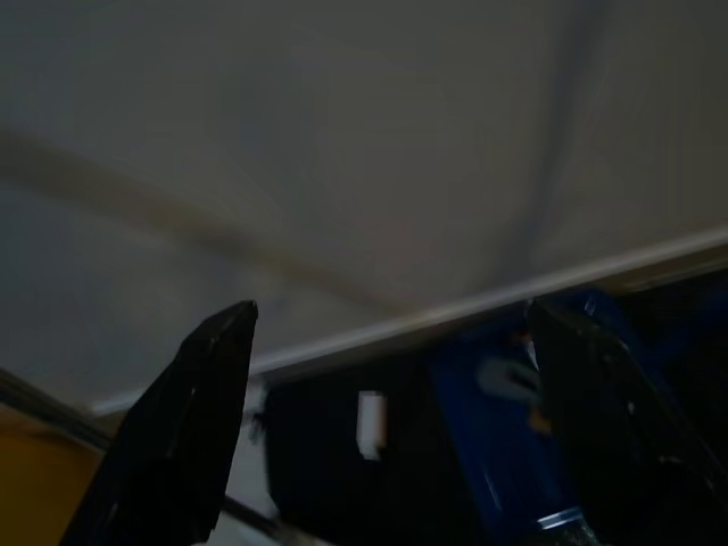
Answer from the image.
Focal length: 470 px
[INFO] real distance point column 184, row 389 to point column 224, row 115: 9.7 in.
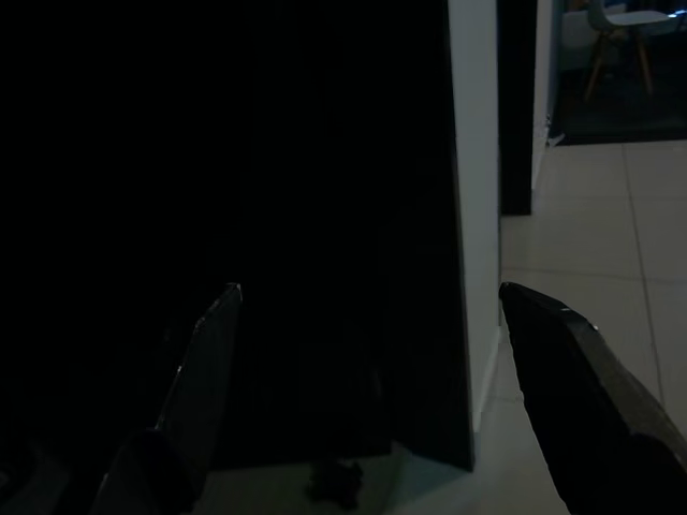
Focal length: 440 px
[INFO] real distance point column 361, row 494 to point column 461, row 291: 19.6 in.
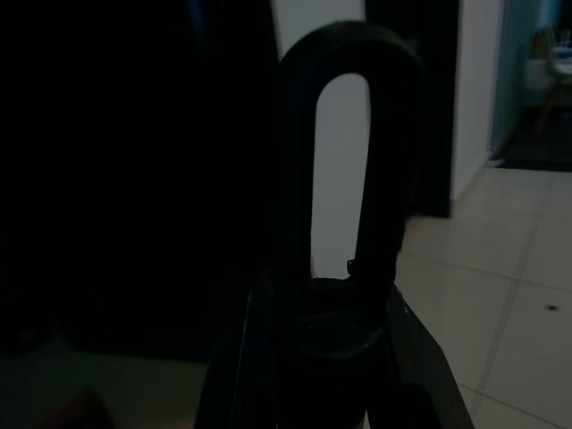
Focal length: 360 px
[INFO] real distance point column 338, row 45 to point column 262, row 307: 2.0 in.
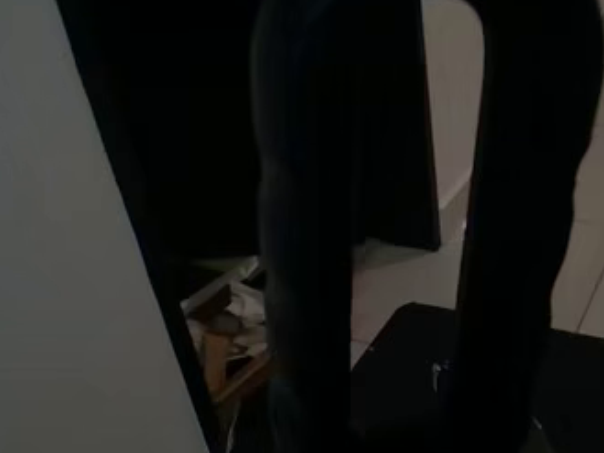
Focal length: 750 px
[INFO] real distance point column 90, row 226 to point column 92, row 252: 1.1 in.
